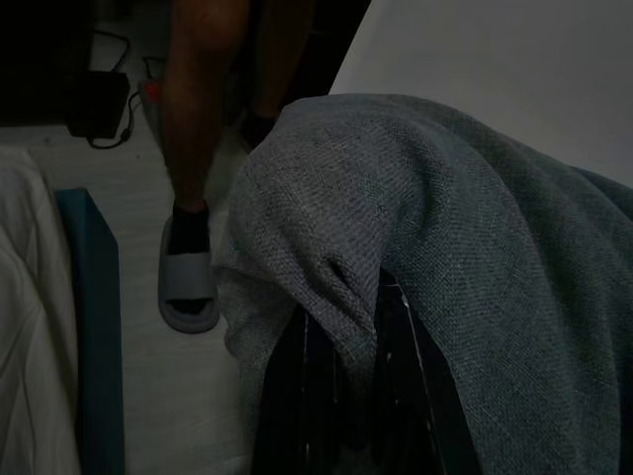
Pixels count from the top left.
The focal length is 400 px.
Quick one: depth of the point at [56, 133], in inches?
Approximately 38.3 inches
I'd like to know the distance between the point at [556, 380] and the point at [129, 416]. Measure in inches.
Approximately 30.4 inches
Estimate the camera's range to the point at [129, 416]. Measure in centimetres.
Approximately 70.4 centimetres
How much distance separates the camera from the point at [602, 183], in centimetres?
Approximately 17.5 centimetres
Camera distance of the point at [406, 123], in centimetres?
Approximately 10.6 centimetres
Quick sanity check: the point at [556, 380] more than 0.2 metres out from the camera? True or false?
False
